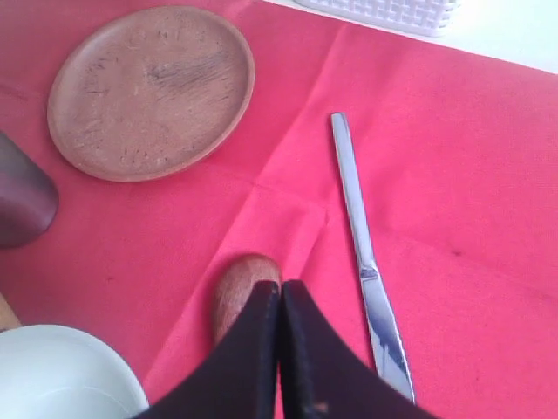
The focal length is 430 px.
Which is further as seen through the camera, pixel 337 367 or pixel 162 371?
pixel 162 371

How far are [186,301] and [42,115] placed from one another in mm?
188

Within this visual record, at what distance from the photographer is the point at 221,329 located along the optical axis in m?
0.232

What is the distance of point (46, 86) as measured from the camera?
0.336 metres

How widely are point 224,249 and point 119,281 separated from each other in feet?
0.220

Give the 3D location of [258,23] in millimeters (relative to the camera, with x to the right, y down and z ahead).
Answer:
(-14, -129, 329)

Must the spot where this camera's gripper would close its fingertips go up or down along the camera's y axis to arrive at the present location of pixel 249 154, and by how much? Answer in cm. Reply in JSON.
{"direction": "up", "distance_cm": 5.7}

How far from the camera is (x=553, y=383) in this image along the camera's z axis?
213 millimetres

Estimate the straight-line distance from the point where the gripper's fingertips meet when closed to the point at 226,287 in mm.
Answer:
125

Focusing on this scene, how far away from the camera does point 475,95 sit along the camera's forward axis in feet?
0.924

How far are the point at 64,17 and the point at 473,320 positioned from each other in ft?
1.238

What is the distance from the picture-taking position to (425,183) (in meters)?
0.262

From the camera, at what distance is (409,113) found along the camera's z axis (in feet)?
0.929

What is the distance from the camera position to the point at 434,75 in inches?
11.48

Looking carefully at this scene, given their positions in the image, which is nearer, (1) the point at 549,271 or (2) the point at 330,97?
(1) the point at 549,271

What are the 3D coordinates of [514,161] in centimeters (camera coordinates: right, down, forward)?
(14.3, -1.8, 26.0)

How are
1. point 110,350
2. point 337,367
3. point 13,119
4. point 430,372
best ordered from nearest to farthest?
point 337,367 → point 110,350 → point 430,372 → point 13,119

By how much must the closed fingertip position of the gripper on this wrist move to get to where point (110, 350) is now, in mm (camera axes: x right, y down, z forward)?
(-74, 38, 73)

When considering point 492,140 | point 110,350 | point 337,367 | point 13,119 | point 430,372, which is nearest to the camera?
point 337,367

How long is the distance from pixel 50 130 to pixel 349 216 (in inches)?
8.48

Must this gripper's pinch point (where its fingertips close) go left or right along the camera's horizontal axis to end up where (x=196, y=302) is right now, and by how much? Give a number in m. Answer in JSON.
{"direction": "left", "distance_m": 0.047}

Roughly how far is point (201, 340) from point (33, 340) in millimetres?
83

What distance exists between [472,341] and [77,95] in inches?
11.95

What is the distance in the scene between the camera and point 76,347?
0.670 feet

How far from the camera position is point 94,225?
0.927ft

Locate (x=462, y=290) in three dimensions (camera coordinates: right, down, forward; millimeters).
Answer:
(101, 53, 235)
